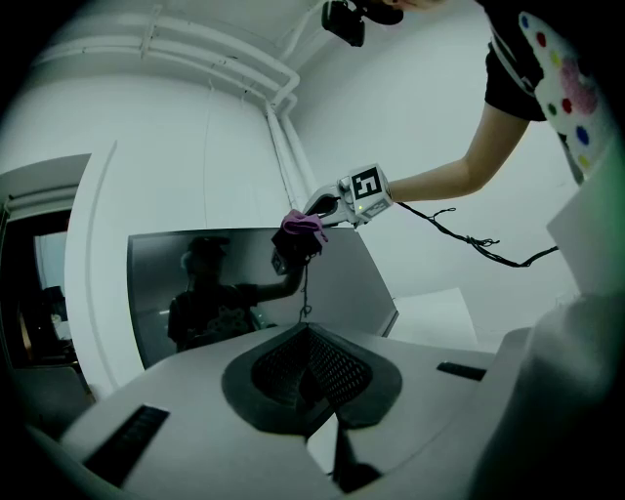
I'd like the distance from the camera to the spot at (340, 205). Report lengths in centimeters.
30.9
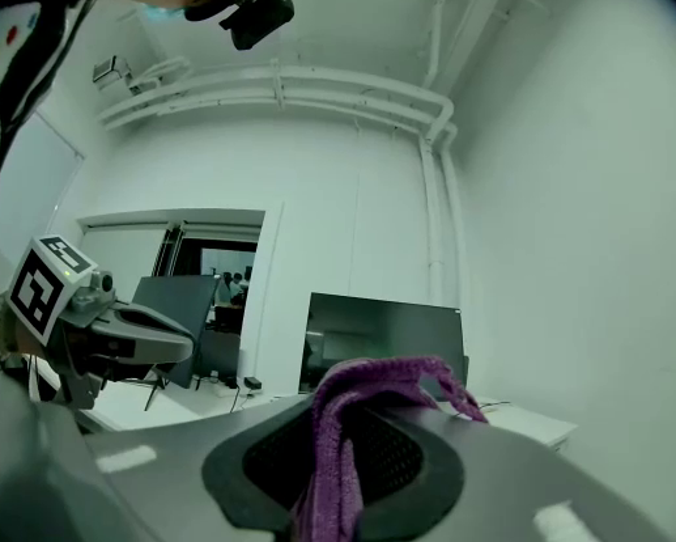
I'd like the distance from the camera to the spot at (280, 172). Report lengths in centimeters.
134.0
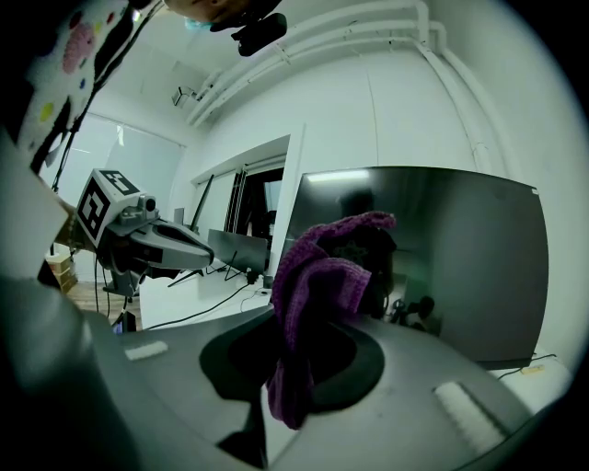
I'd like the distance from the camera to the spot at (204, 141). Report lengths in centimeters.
210.7
